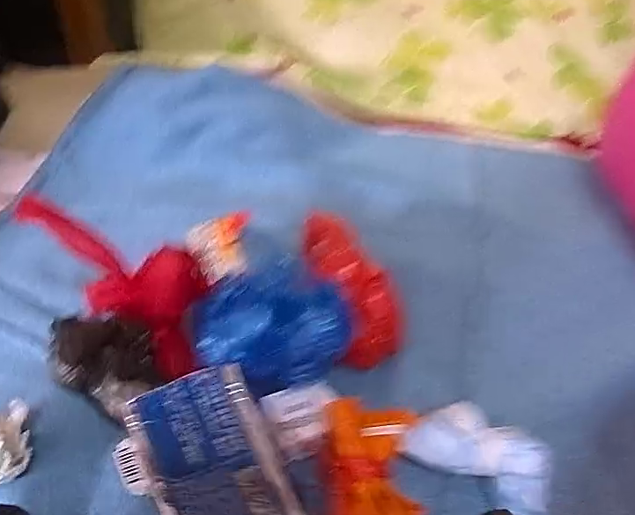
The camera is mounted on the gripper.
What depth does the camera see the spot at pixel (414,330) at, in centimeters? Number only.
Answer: 36.4
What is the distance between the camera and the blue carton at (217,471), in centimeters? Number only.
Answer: 22.2
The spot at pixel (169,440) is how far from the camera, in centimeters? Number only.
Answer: 22.5
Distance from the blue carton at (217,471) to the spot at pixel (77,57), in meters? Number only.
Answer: 0.958
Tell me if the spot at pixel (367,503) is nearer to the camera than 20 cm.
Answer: Nope.
